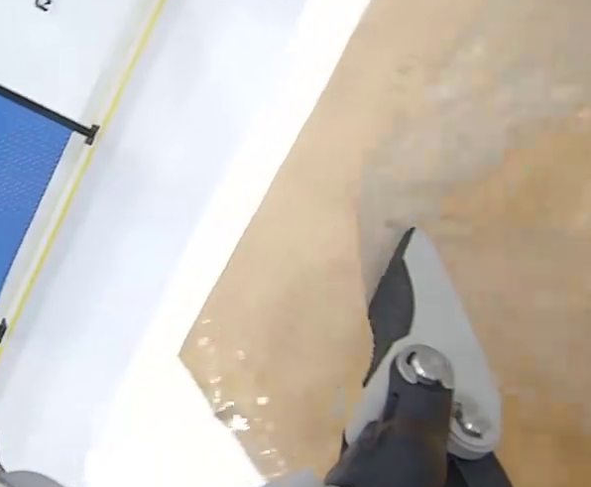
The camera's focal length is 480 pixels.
Q: Range to the point at 213,134? Use meters. Round it. Tell me briefly.
A: The point at 213,134 has a depth from the camera of 1.84 m.
Q: From the camera, how far is the point at 334,213? Use meters. Round it. Tell me briefly.
A: The depth of the point at 334,213 is 0.43 m.
Q: depth from camera for the point at 300,294
Use meters. Round it. Tell me briefly.
A: From the viewpoint of this photo, the point at 300,294 is 0.42 m away.
Q: I'd like the distance from the camera to the point at 51,40. Use meters. Round it. Tell me briefly.
A: The point at 51,40 sits 2.39 m from the camera.
Q: How far is the point at 332,81 from me, looking through this camera? Use meters. Round it. Tell me briefly.
A: Looking through the camera, the point at 332,81 is about 0.48 m away.
